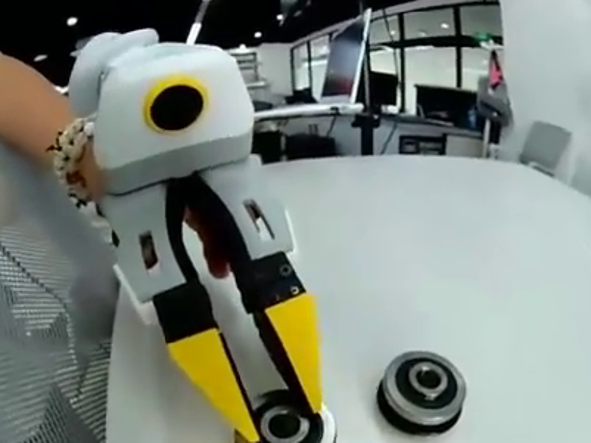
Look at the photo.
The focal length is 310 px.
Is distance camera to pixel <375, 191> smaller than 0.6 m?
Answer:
Yep.
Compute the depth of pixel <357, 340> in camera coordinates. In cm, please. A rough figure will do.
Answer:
Approximately 17 cm.
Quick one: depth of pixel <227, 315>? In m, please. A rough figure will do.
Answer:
Approximately 0.20 m.
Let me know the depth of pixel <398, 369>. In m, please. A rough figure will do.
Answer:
Approximately 0.13 m.
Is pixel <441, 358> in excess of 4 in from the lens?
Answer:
Yep.
